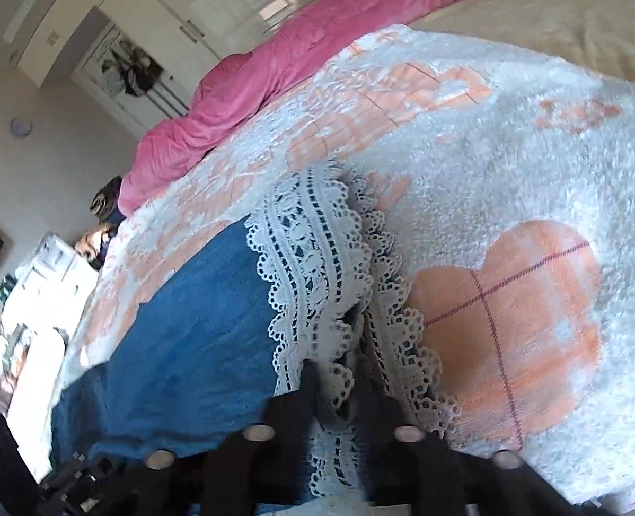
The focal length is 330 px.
(1) Depth check: which is nearer the camera, the point at (x=161, y=282) or the point at (x=96, y=272)?
Solution: The point at (x=161, y=282)
(2) Compute the depth of the point at (x=543, y=203) in camera coordinates. Give it in inches. A rough figure will do.
Solution: 5in
(3) I'm trying to figure out if the point at (x=66, y=249) or the point at (x=193, y=248) is closer to the camera. Which?
Solution: The point at (x=193, y=248)
